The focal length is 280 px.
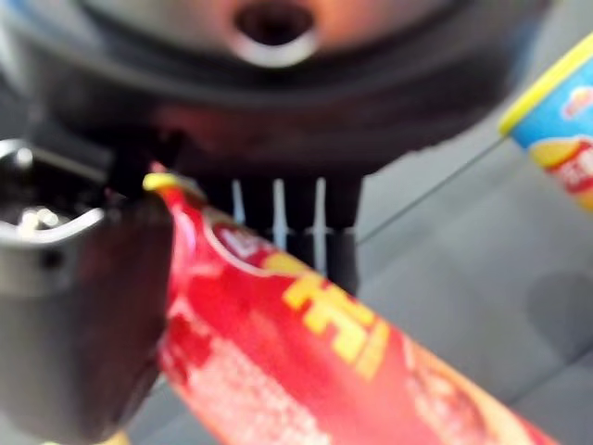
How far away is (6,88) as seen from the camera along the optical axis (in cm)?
6.5

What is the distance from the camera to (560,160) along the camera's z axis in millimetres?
151

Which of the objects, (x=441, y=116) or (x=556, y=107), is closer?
(x=441, y=116)

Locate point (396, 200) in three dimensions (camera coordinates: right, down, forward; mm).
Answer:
(114, -36, 316)

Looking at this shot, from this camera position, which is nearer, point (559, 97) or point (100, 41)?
point (100, 41)

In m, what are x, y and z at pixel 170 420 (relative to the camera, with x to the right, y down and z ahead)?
(-0.149, 0.224, 0.334)

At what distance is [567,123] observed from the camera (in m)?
0.142

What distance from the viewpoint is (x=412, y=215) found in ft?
1.010

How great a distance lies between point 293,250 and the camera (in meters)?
0.105

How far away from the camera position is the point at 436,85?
0.051m

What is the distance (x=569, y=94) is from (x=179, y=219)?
0.635ft

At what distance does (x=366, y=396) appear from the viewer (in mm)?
64

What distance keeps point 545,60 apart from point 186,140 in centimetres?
42.0

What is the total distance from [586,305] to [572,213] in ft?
0.281

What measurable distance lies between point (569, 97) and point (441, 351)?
23.4cm

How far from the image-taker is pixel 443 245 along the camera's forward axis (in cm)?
29.5

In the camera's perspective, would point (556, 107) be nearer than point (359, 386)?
No
